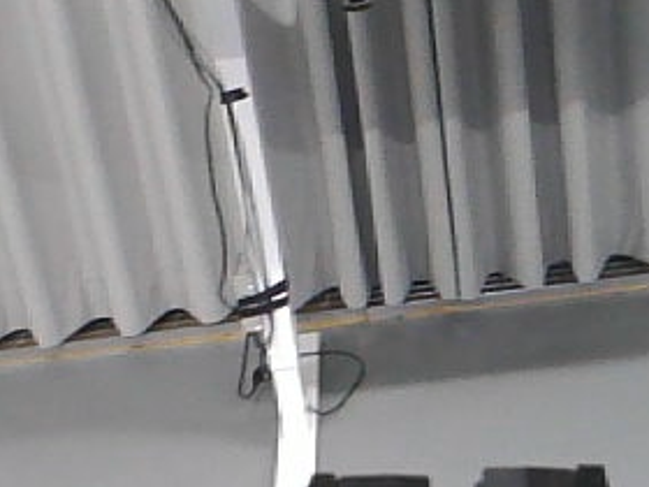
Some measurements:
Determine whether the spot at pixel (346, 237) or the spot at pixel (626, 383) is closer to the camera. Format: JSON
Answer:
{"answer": "spot at pixel (626, 383)"}
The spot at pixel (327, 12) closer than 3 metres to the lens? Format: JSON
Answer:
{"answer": true}
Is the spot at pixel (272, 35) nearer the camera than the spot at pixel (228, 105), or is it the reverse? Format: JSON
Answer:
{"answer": "spot at pixel (228, 105)"}
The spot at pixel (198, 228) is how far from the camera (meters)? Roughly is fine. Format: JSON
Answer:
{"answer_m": 2.2}
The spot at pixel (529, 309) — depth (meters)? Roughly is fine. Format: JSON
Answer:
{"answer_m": 2.2}
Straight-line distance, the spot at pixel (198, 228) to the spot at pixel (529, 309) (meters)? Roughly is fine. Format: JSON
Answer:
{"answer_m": 0.7}
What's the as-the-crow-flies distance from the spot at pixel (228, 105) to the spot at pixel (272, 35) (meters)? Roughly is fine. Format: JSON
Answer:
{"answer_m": 0.5}
